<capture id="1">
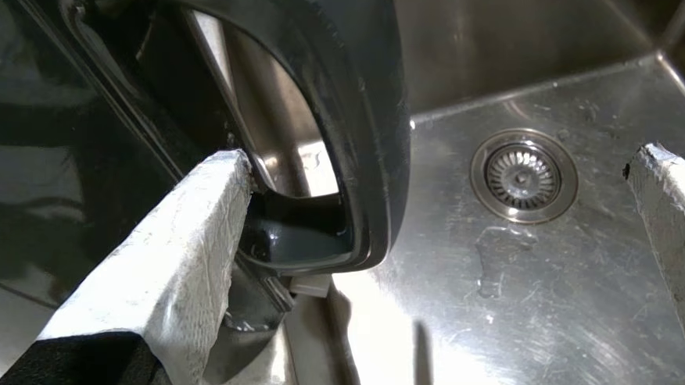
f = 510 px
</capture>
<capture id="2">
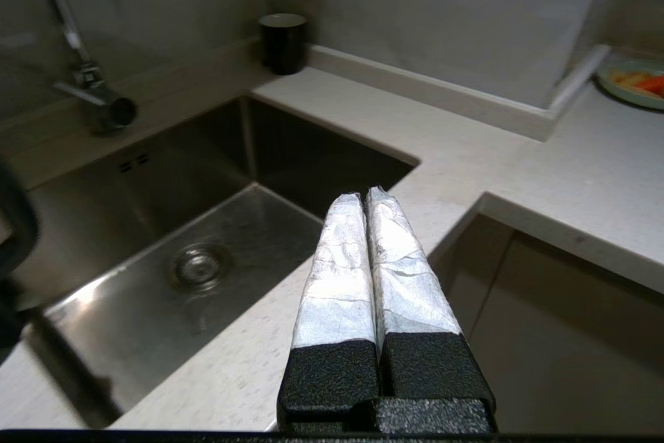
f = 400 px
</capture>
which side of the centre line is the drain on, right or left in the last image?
left
